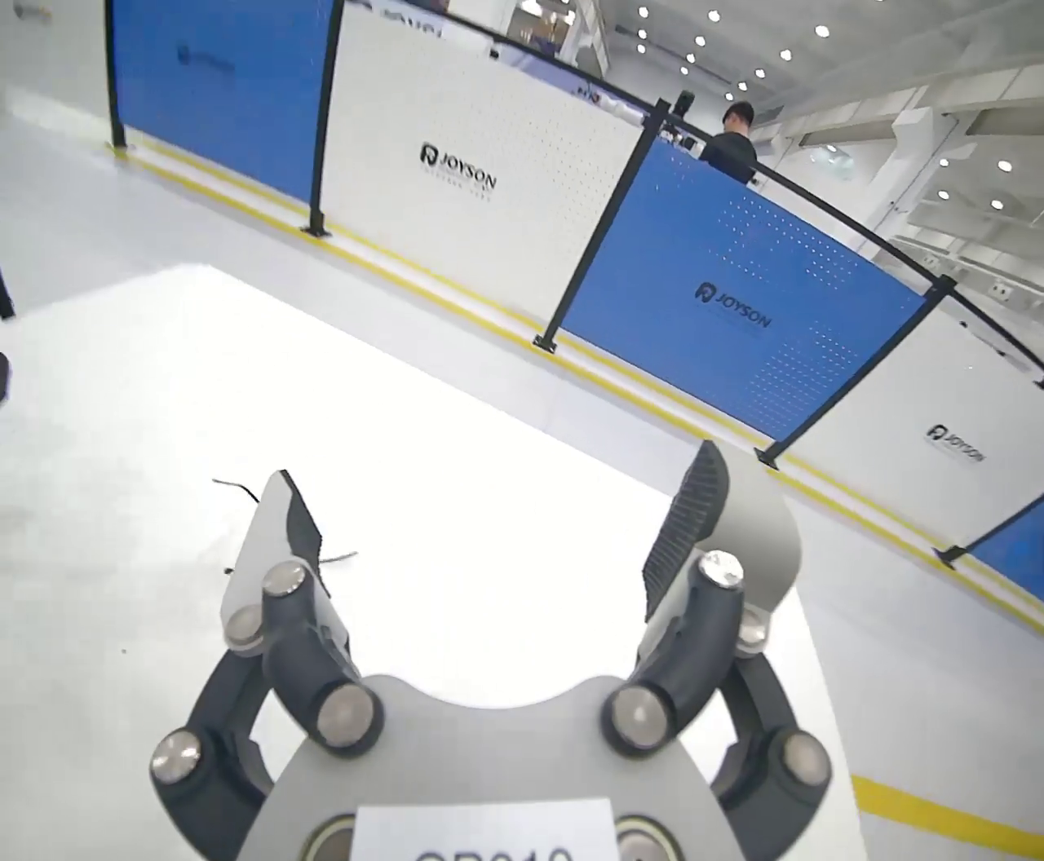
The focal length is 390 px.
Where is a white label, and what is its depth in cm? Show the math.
Position in the image: (541, 829)
Edges: (355, 830), (614, 830)
Size in the image = 614 - 355 = 259 px
Actual size ≈ 3.2 cm
Distance = focal length * actual size / size in the image = 390 * 3.2 / 259 = 4.8 cm
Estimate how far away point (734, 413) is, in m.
2.157
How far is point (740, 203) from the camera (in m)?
1.548
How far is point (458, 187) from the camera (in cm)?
183.1
